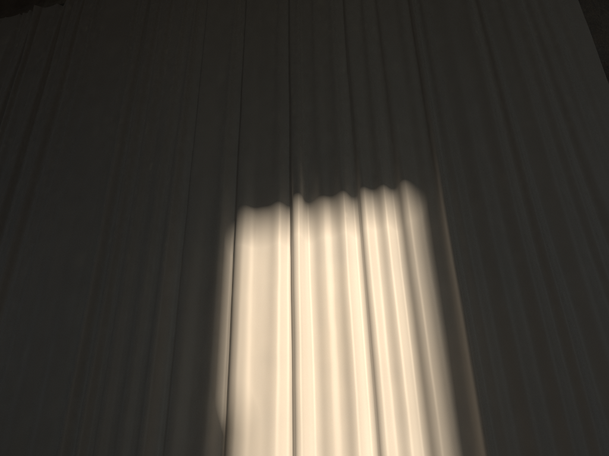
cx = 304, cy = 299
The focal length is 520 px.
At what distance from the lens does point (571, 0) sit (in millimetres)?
5320

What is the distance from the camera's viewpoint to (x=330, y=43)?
5.86 meters

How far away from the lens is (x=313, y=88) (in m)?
5.69

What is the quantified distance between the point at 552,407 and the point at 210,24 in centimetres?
588

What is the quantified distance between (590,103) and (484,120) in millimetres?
923

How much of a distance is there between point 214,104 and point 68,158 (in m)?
1.87

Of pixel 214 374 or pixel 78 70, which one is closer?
pixel 214 374

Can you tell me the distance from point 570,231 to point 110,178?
464 cm

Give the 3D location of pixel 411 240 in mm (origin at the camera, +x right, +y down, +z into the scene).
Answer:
(940, -512, 4576)

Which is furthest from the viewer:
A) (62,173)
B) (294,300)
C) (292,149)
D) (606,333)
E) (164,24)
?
(164,24)

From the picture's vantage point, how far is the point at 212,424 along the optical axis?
4349 mm

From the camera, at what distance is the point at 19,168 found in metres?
6.39

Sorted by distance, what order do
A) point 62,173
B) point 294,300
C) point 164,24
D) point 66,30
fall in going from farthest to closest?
point 66,30
point 164,24
point 62,173
point 294,300

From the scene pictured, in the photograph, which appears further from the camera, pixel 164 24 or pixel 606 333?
pixel 164 24

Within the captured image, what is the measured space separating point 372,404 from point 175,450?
1.66 m

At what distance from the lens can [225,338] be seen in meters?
4.73

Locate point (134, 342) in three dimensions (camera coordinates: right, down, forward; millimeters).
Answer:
(-1581, 406, 4850)

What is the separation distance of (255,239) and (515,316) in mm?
2432

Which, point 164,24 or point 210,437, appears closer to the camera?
point 210,437

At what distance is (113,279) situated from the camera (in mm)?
5270

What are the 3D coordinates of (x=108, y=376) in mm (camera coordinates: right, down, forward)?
(-1787, 714, 4767)

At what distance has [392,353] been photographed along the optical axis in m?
4.22

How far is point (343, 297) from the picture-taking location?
14.8 ft
